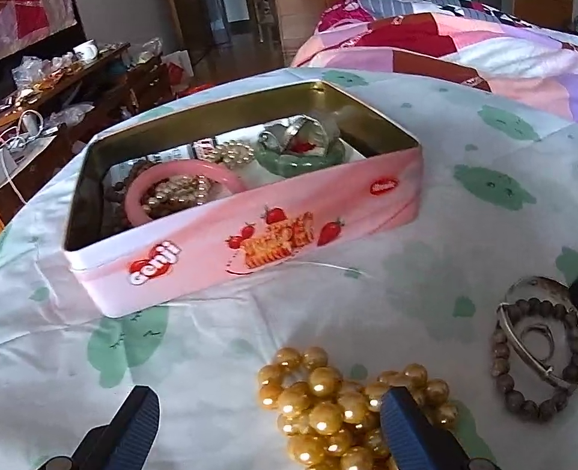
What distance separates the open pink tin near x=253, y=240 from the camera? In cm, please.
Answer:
It's 18.2 cm away.
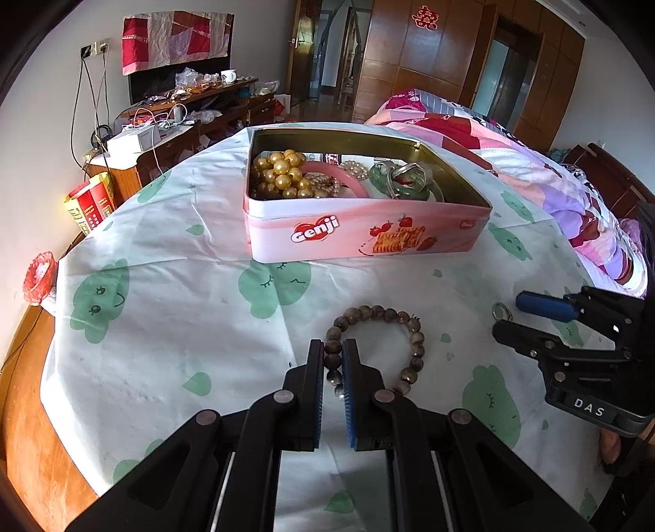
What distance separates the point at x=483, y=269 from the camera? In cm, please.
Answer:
It's 19.3 cm away.
